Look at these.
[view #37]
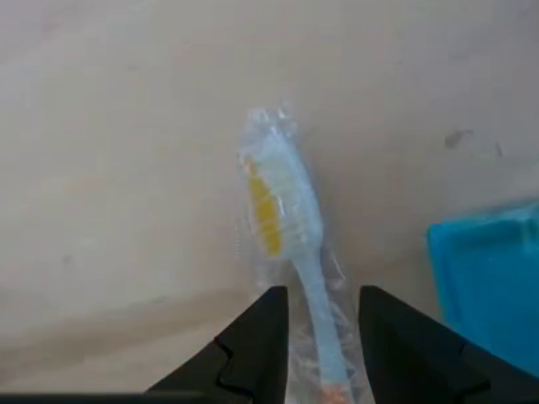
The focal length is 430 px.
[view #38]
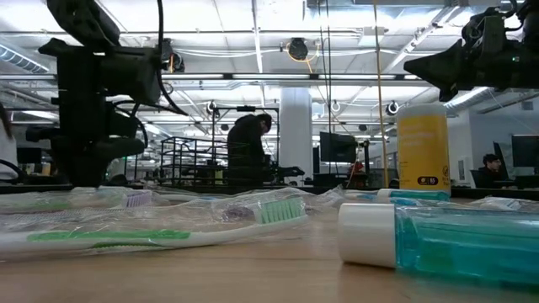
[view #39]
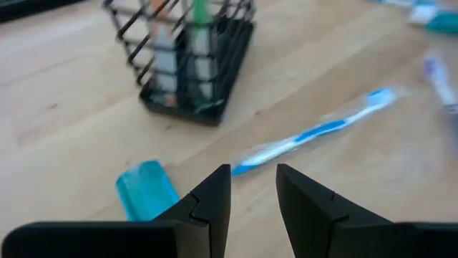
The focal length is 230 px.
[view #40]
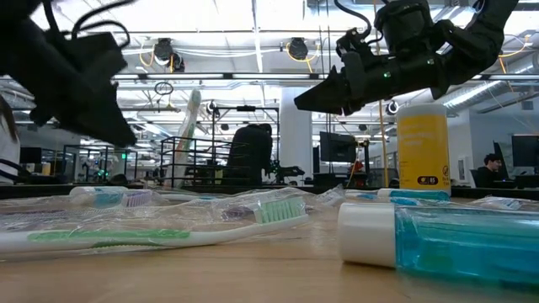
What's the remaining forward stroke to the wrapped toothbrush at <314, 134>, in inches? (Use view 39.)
Roughly 3.8 in.
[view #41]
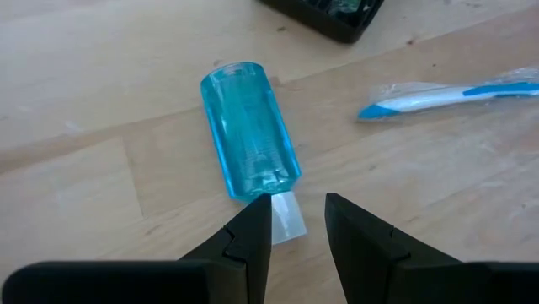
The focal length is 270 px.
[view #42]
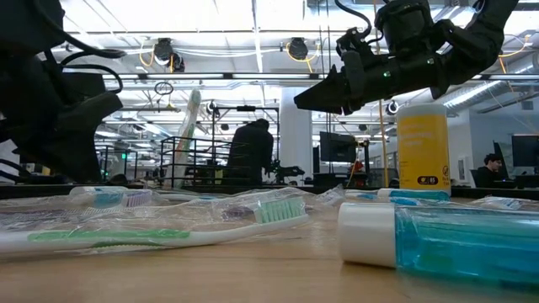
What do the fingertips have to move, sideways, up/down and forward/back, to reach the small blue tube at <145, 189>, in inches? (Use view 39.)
It's 2.8 in to the left, 1.5 in down and 1.7 in forward.
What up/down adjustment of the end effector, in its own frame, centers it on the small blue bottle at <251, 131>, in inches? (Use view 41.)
Offset is 0.8 in up.
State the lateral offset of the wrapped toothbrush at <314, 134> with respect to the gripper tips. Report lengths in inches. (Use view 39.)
It's 2.5 in to the right.
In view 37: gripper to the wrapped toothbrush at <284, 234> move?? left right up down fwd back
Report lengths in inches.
The fingertips need to go 0.4 in to the left, 0.6 in up and 0.3 in forward.
